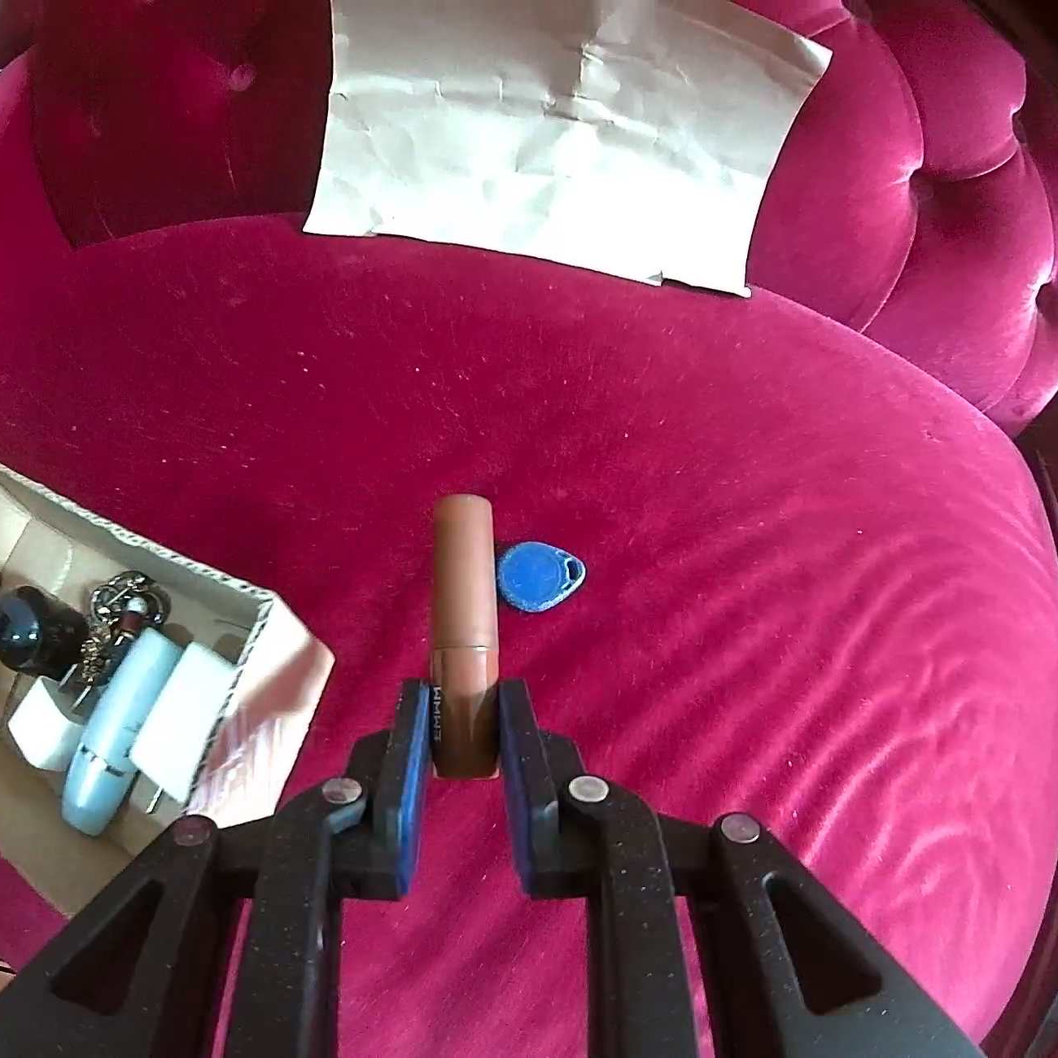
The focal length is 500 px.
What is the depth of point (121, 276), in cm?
28.5
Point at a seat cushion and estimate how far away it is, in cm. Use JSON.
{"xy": [799, 610], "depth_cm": 18.6}
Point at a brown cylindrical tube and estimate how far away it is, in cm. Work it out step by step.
Position in the image: (463, 602)
Edge pixels: (464, 495), (464, 779)
Apparent size = 779 − 495 = 284 px
True size ≈ 7.0 cm
Depth = focal length × true size ÷ apparent size = 500 × 7.0 ÷ 284 = 12.3 cm
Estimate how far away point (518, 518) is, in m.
0.201
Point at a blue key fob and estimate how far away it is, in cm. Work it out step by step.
Position in the image: (539, 575)
Edge pixels: (541, 542), (541, 613)
Apparent size = 613 − 542 = 71 px
True size ≈ 2.8 cm
Depth = focal length × true size ÷ apparent size = 500 × 2.8 ÷ 71 = 19.7 cm
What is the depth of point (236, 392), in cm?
22.7
